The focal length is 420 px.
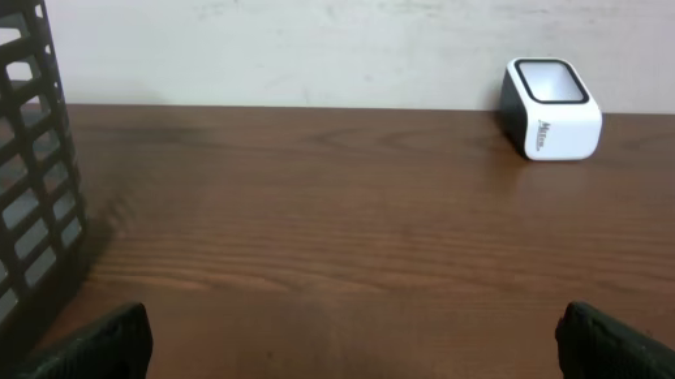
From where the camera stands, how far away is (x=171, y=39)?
0.570 meters

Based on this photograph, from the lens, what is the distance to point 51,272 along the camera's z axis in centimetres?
29.5

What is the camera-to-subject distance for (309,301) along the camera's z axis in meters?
0.311

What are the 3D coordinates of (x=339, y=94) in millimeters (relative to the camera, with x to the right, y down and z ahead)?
(3, -137, 607)

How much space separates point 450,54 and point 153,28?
0.402 meters

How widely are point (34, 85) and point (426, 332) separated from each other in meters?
0.282

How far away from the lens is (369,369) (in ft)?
0.873

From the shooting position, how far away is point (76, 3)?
54.8 centimetres

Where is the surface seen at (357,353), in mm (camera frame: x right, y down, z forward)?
(13, 106, 276)

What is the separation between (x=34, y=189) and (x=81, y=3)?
402 mm

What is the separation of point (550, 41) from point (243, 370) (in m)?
0.553

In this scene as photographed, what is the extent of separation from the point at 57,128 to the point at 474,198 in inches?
13.70

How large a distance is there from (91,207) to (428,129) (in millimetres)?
384

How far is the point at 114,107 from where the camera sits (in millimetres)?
585

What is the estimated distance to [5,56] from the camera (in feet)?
0.699

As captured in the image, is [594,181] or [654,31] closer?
[594,181]

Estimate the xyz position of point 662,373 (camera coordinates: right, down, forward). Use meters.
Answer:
(0.049, 0.028, 0.063)

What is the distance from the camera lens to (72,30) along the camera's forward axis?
56.7 cm

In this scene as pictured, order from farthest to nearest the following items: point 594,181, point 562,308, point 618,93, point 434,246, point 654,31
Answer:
point 618,93 > point 654,31 > point 594,181 > point 434,246 > point 562,308

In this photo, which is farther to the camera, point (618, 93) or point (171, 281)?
point (618, 93)

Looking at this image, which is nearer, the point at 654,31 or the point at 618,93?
the point at 654,31

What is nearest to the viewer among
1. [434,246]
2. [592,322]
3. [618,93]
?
[592,322]

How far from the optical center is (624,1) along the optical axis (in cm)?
52.9
